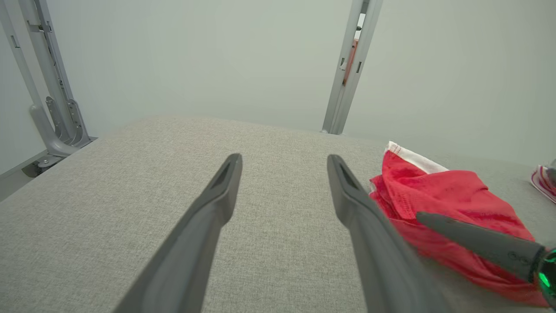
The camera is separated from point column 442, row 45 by 64 cm.
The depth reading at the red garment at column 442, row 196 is 25 cm.
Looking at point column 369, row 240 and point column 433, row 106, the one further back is point column 433, row 106.
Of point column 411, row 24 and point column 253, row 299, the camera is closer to point column 253, row 299.
